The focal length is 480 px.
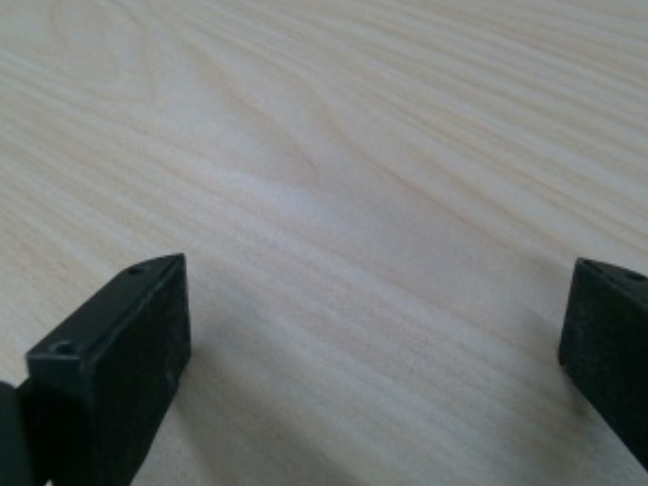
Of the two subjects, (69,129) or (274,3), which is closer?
(69,129)

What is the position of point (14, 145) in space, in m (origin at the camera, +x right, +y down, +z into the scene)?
(-0.084, -0.027, 0.132)

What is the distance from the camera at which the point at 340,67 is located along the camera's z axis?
5.75 inches

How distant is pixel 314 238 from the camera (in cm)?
11.7

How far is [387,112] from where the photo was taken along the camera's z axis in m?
0.137

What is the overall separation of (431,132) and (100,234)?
0.296ft

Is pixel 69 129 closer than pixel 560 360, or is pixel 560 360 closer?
pixel 560 360

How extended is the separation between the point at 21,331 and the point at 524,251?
116 mm

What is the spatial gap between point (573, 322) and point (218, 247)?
0.077 metres

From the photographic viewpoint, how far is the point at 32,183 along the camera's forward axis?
0.125 metres

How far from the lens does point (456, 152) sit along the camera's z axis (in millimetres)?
130

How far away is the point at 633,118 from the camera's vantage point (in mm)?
135

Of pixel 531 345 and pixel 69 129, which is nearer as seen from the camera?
pixel 531 345

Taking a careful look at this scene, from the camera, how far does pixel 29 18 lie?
157 mm

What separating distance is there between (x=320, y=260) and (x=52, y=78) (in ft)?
0.331

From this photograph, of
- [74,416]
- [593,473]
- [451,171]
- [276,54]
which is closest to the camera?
[74,416]

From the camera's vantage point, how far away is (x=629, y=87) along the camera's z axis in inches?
5.56

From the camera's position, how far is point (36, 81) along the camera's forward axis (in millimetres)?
144

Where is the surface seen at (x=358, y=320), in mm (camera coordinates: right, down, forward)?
(8, 17, 107)

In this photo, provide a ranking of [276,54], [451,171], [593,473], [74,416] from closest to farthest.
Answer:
[74,416] → [593,473] → [451,171] → [276,54]

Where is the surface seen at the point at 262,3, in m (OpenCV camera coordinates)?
(-0.020, -0.080, 0.161)

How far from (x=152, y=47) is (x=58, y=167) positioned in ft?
0.163
